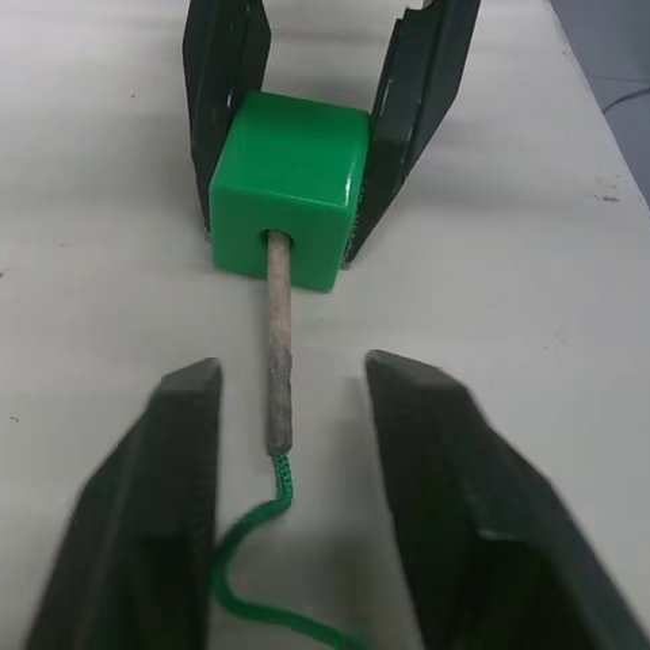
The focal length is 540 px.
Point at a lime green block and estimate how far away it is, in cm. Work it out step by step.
Position in the image: (291, 165)
Edges: (216, 173), (356, 204)
Apparent size = √((356 − 216)² + (204 − 173)²) = 143 px
Physical size ≈ 2.7 cm
Distance = focal length × physical size / apparent size = 540 × 2.7 / 143 = 10.2 cm
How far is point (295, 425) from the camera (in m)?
0.101
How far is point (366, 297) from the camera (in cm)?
11.9
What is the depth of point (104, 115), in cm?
15.1
